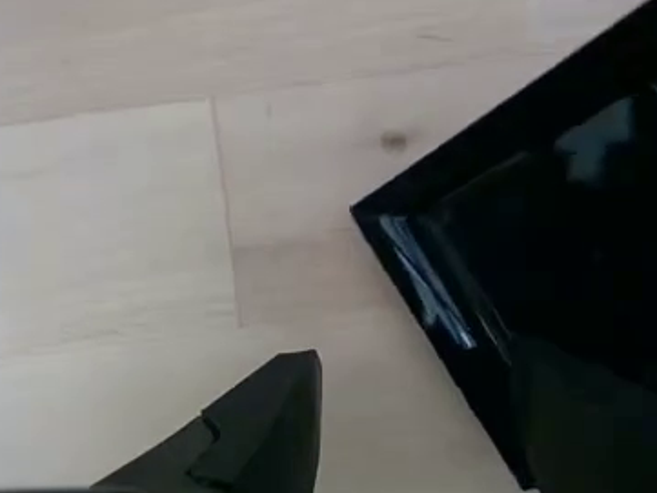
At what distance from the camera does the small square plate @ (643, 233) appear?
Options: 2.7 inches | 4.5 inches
4.5 inches
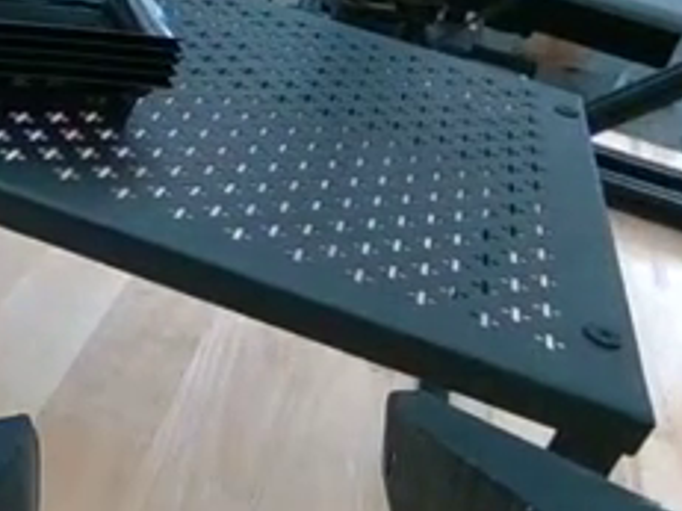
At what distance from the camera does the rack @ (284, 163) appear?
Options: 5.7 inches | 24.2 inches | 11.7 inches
11.7 inches
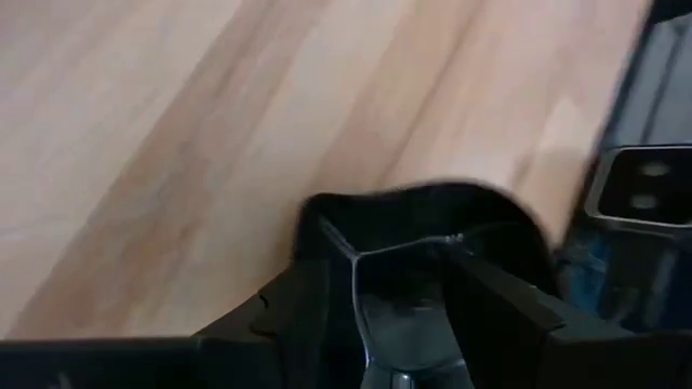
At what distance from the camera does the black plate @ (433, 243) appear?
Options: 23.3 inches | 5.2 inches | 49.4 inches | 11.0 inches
5.2 inches
